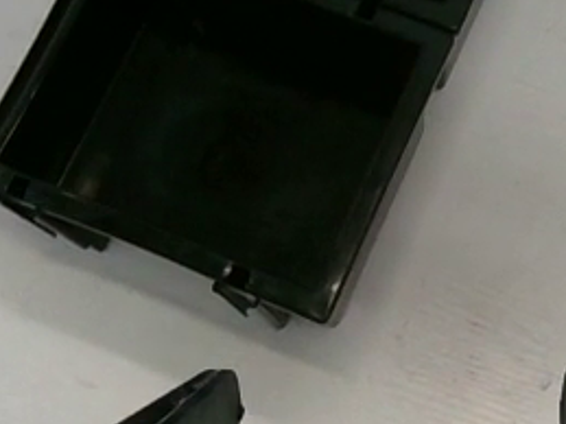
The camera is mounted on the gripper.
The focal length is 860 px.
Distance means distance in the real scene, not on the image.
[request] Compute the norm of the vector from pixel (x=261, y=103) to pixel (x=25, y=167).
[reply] About 4.2 inches.
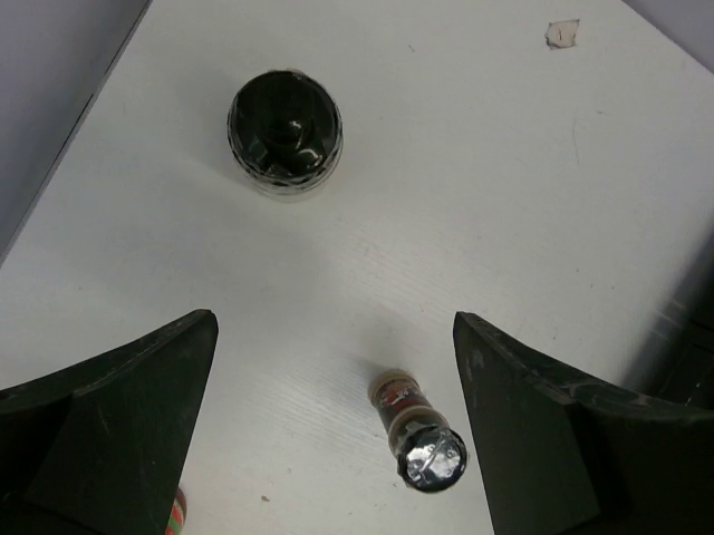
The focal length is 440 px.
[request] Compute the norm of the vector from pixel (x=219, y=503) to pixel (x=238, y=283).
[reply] About 6.9 inches.
